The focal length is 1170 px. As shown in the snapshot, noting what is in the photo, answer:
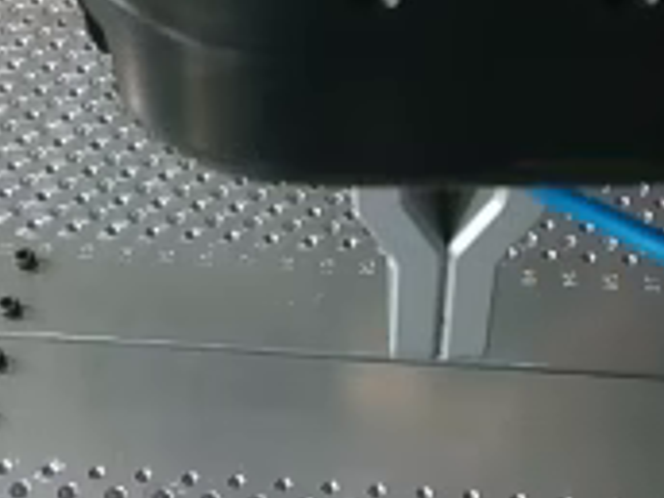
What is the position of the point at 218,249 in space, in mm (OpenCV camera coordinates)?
(-57, 0, 585)

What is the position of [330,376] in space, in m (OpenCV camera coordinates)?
(-0.001, 0.058, 0.534)

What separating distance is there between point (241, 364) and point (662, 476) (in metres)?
0.193

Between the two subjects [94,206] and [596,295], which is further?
[94,206]

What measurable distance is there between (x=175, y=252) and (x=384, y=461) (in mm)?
156

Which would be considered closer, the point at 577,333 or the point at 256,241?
the point at 577,333

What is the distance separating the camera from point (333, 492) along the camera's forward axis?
0.497 meters

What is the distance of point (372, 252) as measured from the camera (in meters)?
0.584

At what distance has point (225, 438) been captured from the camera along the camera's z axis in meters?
0.512

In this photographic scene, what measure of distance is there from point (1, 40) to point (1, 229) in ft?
0.496

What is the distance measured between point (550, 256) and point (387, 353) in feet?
0.339

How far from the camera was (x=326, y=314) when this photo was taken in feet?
1.831

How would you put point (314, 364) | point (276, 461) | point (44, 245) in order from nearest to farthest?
point (276, 461) < point (314, 364) < point (44, 245)

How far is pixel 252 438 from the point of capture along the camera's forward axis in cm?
51.2

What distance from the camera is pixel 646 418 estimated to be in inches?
20.49

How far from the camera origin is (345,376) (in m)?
0.534

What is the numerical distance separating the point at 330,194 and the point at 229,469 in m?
0.170

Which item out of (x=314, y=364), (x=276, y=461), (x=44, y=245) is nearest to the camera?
(x=276, y=461)

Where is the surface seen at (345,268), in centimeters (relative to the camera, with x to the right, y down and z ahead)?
(0.7, 1.0, 57.8)

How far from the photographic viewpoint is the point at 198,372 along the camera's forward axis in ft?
1.758

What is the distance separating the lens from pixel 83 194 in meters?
0.610

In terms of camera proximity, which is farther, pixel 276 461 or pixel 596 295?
pixel 596 295

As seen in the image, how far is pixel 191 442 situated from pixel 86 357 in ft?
0.226
